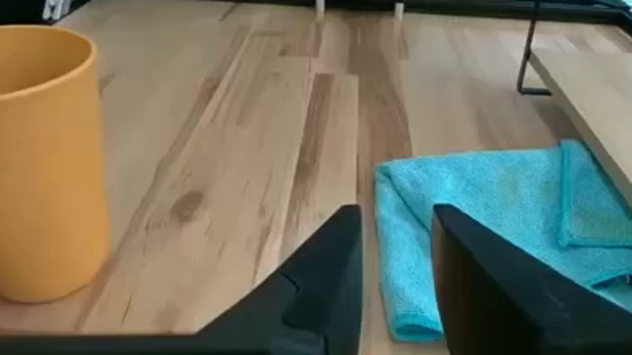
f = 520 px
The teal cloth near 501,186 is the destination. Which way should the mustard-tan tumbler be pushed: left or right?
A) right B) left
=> A
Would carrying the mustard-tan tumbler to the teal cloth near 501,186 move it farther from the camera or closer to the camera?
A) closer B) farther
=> B
